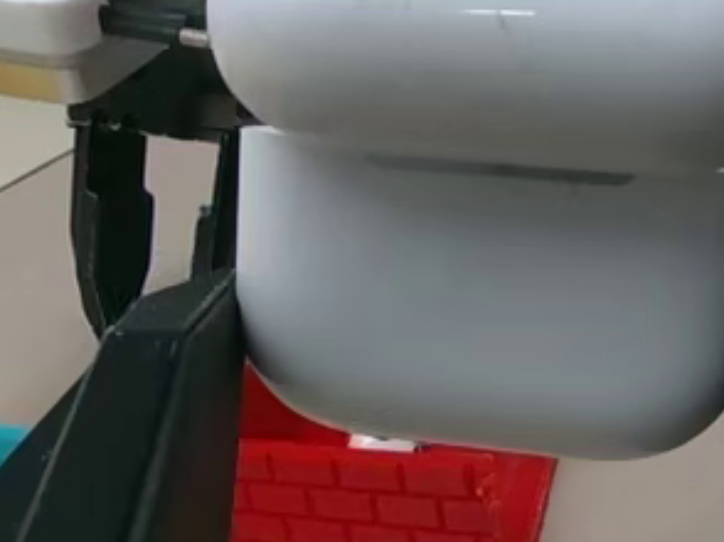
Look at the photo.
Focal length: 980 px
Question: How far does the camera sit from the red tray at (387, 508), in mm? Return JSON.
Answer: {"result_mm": 202}

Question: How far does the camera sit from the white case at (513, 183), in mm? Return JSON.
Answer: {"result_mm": 86}

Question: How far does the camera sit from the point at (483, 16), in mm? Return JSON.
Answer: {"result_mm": 72}

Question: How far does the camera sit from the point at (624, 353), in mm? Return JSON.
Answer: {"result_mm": 88}

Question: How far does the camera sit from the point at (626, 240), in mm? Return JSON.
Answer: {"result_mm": 85}

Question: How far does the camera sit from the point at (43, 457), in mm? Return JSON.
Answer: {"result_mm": 68}

